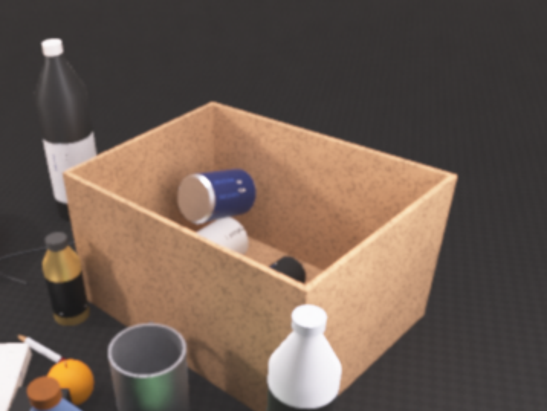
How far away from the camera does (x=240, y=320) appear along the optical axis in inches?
27.83

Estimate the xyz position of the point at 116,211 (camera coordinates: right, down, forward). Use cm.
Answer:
(-19.6, 0.6, 78.1)

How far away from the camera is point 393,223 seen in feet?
2.396

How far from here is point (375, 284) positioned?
75.2 centimetres

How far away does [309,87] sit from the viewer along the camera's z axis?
1700 mm

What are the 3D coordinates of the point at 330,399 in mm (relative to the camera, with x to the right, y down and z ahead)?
(56, 189, 615)

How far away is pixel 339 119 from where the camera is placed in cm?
152.7

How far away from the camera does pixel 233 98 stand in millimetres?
1645

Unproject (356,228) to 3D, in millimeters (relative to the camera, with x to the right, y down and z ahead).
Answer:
(116, 35, 945)

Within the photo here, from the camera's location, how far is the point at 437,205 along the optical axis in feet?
2.672

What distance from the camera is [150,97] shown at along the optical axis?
1.662 meters

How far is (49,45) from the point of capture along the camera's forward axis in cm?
100.3
